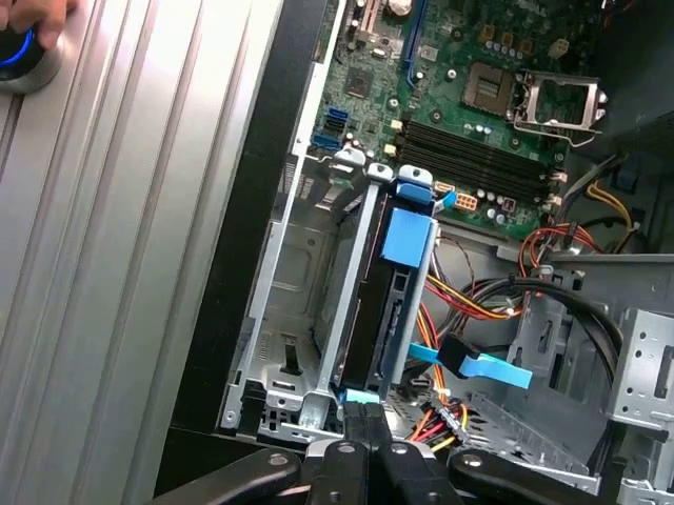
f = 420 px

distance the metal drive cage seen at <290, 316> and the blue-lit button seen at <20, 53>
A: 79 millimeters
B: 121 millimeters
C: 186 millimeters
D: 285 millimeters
D
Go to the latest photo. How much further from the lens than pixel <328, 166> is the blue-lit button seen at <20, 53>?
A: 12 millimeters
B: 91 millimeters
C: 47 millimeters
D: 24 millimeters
B
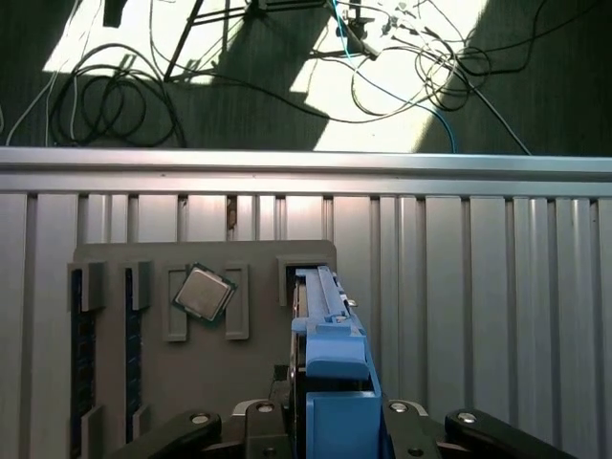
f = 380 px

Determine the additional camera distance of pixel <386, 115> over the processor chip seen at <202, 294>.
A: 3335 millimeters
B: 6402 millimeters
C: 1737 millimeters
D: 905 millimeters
D
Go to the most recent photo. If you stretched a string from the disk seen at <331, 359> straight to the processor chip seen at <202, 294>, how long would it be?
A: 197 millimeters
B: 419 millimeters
A
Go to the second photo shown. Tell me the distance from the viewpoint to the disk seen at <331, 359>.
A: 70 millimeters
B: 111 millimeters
B
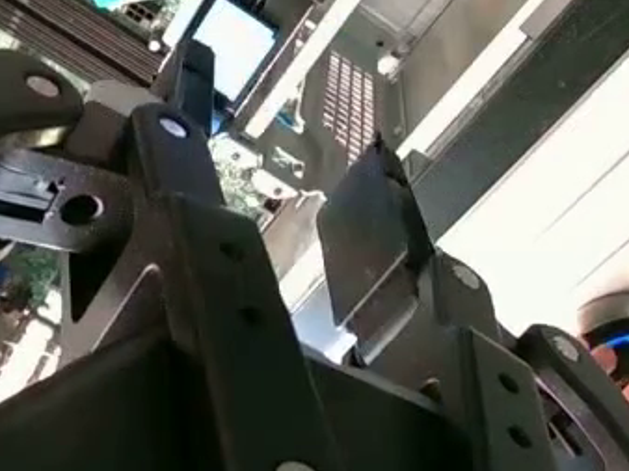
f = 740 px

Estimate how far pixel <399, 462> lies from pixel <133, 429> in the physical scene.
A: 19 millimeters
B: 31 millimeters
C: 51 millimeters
B
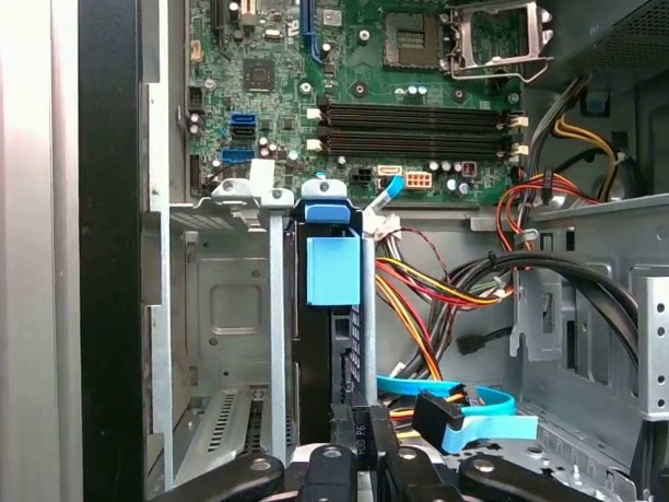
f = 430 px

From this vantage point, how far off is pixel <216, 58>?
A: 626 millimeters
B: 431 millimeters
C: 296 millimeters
C
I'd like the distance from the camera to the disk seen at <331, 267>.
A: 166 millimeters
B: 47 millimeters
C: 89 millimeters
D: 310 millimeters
A
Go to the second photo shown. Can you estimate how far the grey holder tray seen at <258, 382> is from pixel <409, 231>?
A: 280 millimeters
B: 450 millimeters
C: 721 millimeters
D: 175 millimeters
D
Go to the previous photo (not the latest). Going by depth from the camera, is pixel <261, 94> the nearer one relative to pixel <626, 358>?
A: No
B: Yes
B
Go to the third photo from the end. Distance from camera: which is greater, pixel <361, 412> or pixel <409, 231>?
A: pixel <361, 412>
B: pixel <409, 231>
B
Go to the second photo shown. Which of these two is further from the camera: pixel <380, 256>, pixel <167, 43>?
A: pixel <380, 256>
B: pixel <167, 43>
B
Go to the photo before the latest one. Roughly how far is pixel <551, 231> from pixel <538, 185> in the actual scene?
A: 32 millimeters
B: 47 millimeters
A
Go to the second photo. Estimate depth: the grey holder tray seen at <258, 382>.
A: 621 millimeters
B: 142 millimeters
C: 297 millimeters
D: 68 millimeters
C
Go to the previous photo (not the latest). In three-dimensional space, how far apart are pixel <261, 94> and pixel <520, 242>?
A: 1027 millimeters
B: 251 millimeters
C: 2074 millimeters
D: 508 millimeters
B
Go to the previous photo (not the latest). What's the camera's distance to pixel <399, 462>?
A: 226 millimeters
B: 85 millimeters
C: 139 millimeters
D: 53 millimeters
B
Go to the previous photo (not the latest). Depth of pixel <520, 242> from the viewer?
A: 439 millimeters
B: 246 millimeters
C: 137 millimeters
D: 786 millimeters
A
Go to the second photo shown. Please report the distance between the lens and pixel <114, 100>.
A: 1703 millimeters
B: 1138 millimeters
B
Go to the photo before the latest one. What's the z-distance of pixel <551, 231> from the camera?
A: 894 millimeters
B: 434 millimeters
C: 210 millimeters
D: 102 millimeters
B
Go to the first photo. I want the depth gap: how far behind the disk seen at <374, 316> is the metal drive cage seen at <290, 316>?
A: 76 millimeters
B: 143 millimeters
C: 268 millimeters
B
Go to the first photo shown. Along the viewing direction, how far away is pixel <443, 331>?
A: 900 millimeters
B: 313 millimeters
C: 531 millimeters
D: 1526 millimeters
B
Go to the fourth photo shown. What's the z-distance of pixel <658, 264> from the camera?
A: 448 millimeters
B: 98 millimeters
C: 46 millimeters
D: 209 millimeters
D
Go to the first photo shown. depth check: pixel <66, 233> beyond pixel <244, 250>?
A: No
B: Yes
B
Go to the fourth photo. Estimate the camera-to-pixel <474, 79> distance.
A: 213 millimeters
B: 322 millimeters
B
